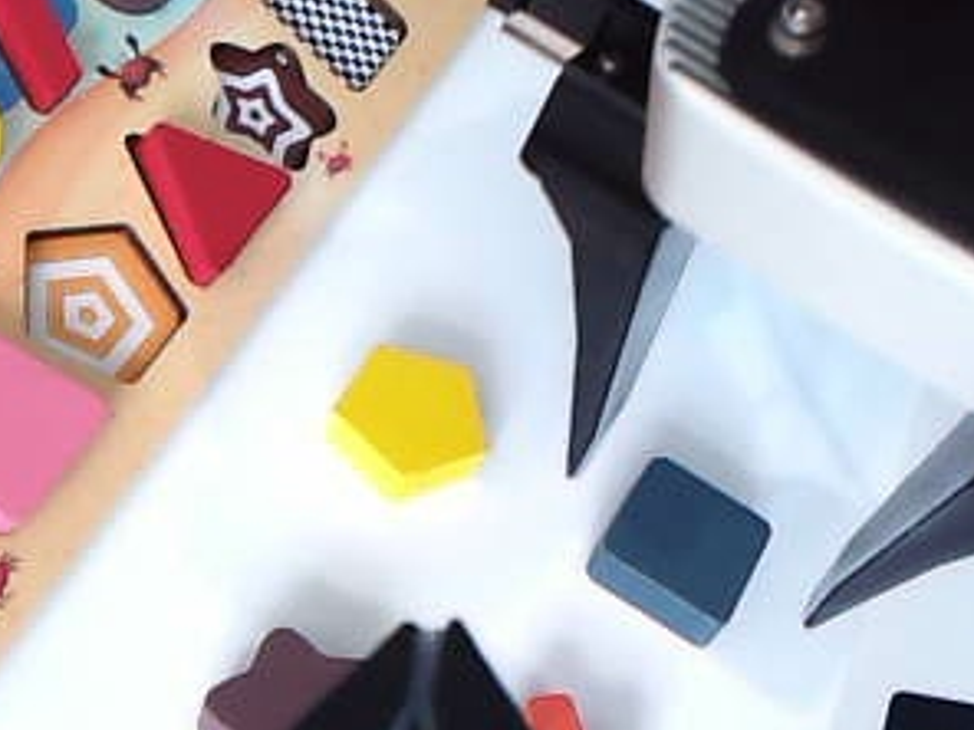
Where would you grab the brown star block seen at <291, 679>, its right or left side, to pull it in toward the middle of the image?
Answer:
right
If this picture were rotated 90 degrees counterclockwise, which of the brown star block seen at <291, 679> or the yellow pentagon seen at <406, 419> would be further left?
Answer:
the yellow pentagon
